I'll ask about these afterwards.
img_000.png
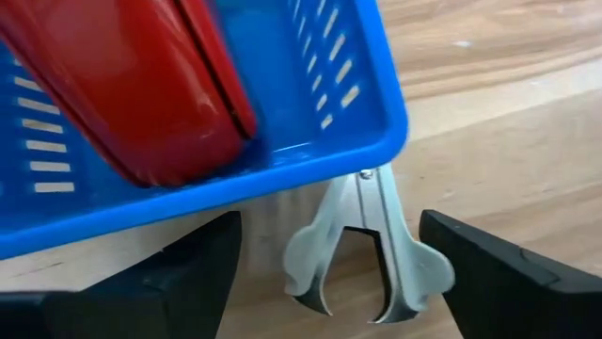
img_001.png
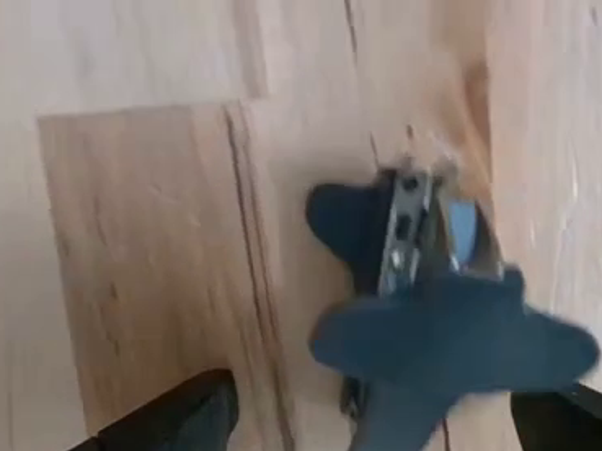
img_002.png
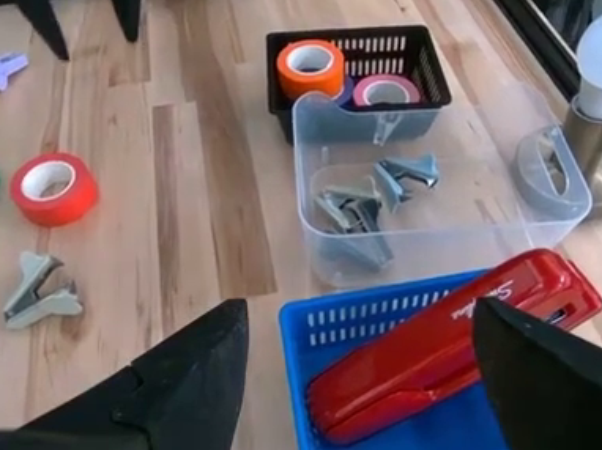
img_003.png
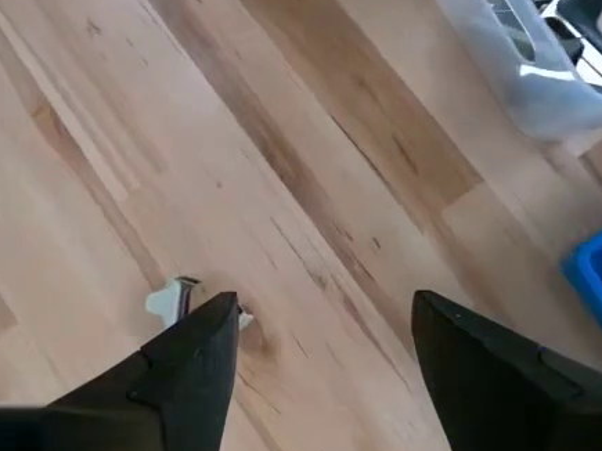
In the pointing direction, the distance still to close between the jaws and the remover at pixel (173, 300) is 11cm.
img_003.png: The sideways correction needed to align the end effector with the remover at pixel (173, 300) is 7cm left.
